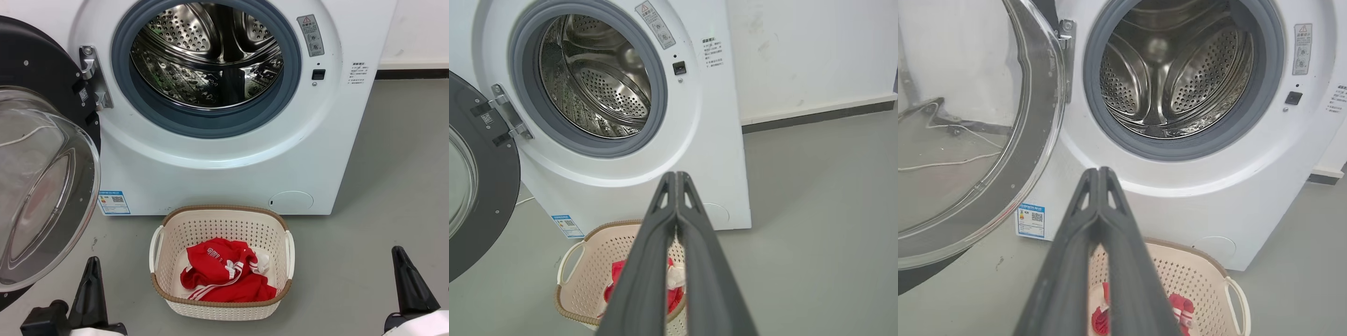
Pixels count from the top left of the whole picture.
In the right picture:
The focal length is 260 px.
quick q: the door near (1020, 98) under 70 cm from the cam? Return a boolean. True
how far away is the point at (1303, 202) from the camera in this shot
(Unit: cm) The depth is 110.3 cm.
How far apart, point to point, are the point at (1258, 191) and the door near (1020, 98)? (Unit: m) Around 0.498 m.
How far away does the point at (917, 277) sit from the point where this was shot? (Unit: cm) 29.7 cm, roughly.
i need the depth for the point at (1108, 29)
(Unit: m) The point at (1108, 29) sits about 0.427 m away.
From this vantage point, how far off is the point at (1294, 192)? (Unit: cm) Close to 56.2 cm.
